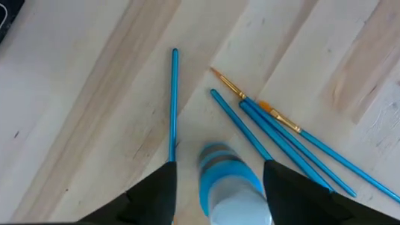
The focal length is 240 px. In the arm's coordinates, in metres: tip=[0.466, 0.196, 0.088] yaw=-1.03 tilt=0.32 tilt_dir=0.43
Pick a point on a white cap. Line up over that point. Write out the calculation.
White cap: at (240, 219)
Spot straight below the gripper: (221, 166)
Gap right in the image: about 0.004 m
Gap up in the image: about -0.015 m
Image right, in the arm's axes = (cos(yaw), sin(yaw)) = (cos(-1.03), sin(-1.03)) = (0.515, -0.857)
Image up, in the arm's axes = (-sin(yaw), cos(yaw)) = (0.857, 0.515)
Move = gap right * image right + gap up * image up = 0.004 * (0.515, -0.857) + (-0.015) * (0.857, 0.515) = (-0.011, -0.011) m
Goal = tip + move = (0.466, 0.196) + (-0.011, -0.011) = (0.455, 0.185) m
Length of the move = sqrt((-0.011)^2 + (-0.011)^2) = 0.016 m
Lined up before the move (within 0.02 m)? 0.016 < 0.02, so yes
